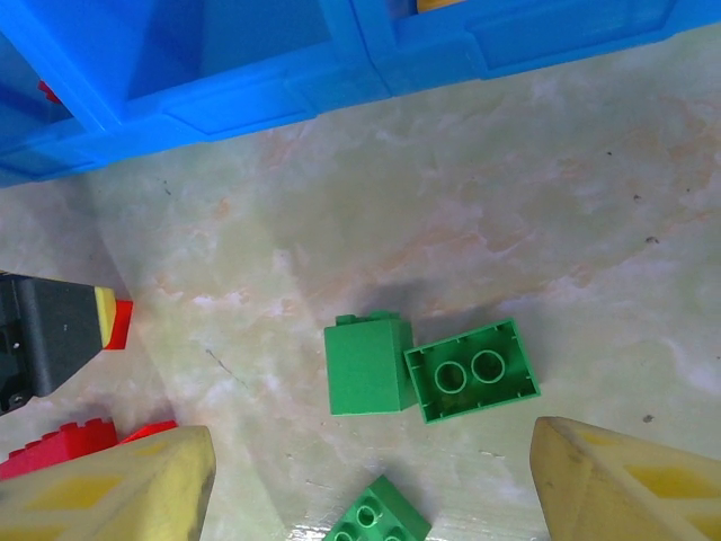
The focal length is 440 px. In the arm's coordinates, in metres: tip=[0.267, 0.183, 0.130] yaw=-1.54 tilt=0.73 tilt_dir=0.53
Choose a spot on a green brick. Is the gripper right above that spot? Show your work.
Green brick: pixel (474, 371)
Where the gripper would land: (467, 399)
Offset right in the image ≈ 0.005 m
Offset up in the image ≈ 0.012 m
Image right, in the arm's axes = (cos(yaw), sin(yaw)) = (cos(-1.54), sin(-1.54)) = (0.031, -1.000)
Image up, in the arm's axes = (-sin(yaw), cos(yaw)) = (1.000, 0.031)
Move = offset right * image right + offset up * image up = 0.005 * (0.031, -1.000) + 0.012 * (1.000, 0.031) = (0.012, -0.005) m
New position = tip + move = (0.267, 0.183) + (0.012, -0.005) = (0.279, 0.178) m
Length of the move = sqrt(0.012^2 + (-0.005)^2) = 0.013 m
Lined up (within 0.02 m)? 0.013 < 0.02, so yes
